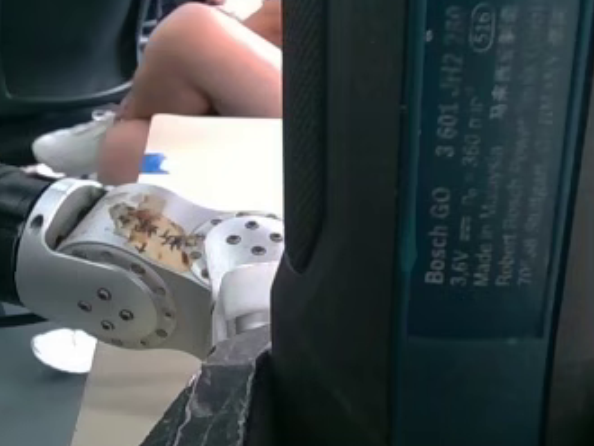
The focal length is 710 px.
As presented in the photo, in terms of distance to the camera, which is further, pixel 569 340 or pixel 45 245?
pixel 45 245

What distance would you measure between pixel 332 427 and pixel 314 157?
0.026 meters

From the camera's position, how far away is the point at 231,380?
72 mm

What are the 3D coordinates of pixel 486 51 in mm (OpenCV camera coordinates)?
(15, -14, 57)

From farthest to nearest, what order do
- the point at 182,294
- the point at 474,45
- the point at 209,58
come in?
the point at 209,58 > the point at 182,294 > the point at 474,45

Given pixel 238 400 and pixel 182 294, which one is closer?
pixel 238 400

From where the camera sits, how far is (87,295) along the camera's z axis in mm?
285

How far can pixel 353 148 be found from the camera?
0.061 m

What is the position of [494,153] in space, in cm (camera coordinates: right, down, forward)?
(1.6, -0.6, 5.8)

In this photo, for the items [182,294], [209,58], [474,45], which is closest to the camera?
[474,45]

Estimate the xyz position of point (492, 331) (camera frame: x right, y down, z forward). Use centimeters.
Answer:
(1.7, 1.0, 6.1)

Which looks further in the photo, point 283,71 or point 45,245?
point 45,245

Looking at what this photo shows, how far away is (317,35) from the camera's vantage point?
0.062 m

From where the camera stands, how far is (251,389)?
70 millimetres

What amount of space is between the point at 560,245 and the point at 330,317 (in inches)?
0.86

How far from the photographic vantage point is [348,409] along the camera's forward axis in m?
0.067

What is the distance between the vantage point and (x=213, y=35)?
87.9 cm

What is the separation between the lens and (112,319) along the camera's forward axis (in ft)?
0.947

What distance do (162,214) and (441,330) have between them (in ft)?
0.780

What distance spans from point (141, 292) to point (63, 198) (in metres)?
0.050

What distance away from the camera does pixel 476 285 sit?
0.060 m
